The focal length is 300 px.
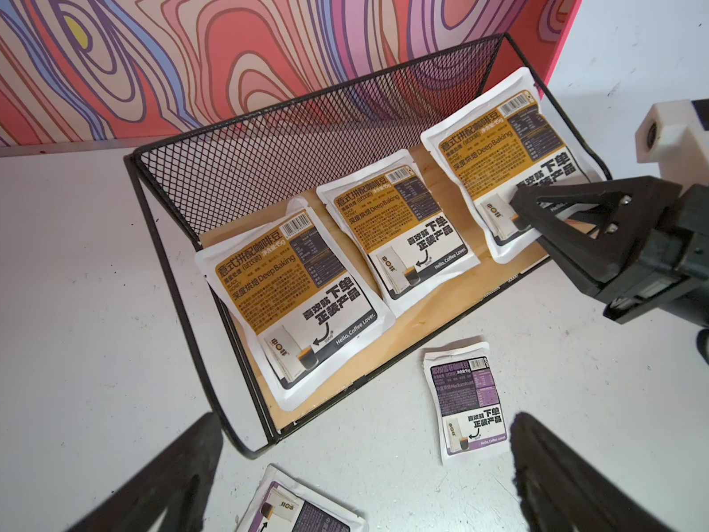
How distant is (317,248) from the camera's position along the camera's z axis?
0.725ft

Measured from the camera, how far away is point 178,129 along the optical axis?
0.475m

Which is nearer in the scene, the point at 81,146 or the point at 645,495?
the point at 645,495

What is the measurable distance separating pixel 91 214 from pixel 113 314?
0.139 m

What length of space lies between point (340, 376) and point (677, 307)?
0.216 meters

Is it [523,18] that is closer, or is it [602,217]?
[602,217]

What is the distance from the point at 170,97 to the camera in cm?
43.2

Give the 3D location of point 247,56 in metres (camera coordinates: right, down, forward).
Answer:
(-0.145, -0.269, 0.409)

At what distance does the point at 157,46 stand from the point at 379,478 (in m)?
0.557

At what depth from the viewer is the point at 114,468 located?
1.039 feet

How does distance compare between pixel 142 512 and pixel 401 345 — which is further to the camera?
pixel 401 345

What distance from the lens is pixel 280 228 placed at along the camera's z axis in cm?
22.1

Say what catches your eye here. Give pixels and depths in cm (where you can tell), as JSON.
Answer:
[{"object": "counter", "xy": [52, 277], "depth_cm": 37.4}, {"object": "purple pouch", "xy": [467, 400], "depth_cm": 36.8}, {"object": "shelf", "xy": [305, 152]}]

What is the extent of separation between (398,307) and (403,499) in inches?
9.43

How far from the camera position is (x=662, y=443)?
0.382 m

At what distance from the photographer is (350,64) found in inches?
17.66

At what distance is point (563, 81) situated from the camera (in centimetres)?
30.6

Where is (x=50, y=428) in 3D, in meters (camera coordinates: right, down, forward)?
(-0.318, 0.159, 0.323)
